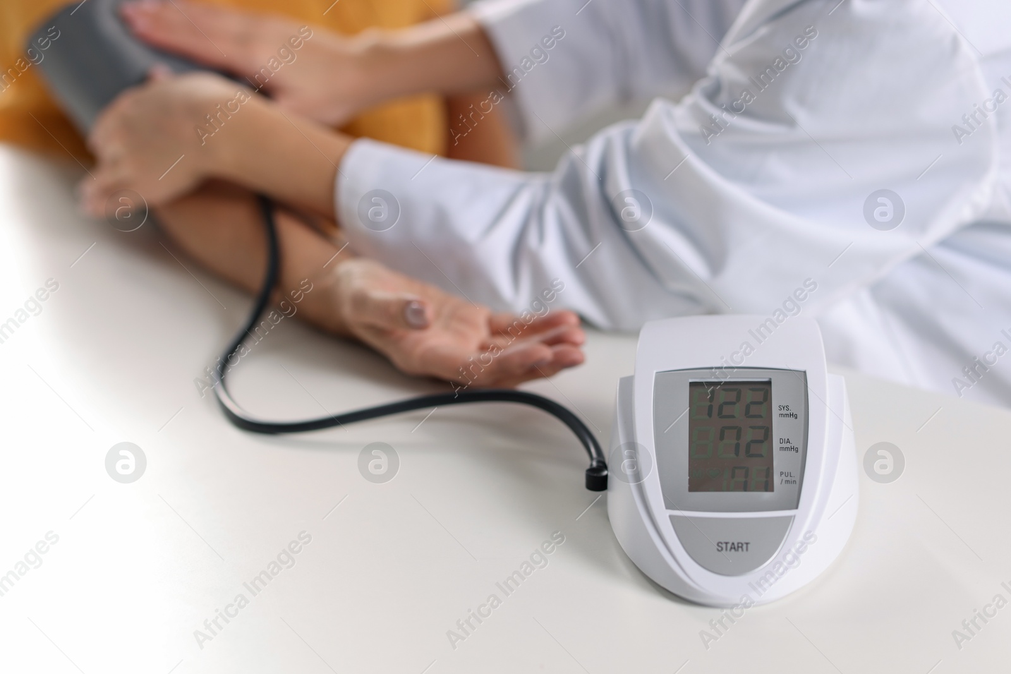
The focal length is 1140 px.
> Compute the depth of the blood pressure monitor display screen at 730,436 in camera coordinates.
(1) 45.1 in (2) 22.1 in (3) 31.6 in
2
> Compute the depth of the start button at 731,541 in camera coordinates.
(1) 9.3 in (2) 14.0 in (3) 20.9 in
3
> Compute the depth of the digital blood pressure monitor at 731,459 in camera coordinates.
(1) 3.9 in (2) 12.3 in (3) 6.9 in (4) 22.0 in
4
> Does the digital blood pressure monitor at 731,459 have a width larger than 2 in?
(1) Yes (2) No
1
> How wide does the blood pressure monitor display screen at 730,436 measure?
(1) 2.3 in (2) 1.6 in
2
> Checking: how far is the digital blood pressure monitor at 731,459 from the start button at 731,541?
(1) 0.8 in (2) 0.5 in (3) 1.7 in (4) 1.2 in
3
